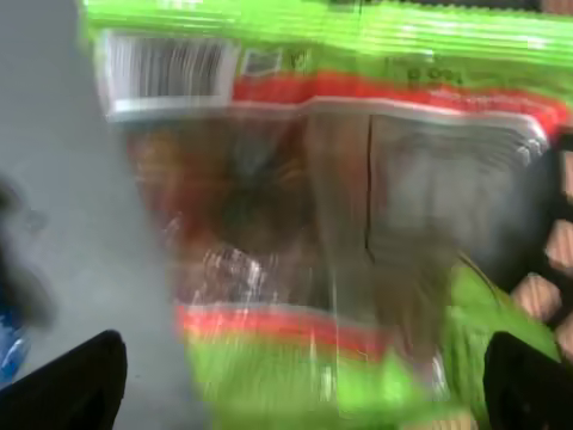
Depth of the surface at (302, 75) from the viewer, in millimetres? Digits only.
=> 118
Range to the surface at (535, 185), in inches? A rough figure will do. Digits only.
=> 6
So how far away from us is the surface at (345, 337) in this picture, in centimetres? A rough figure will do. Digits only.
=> 14
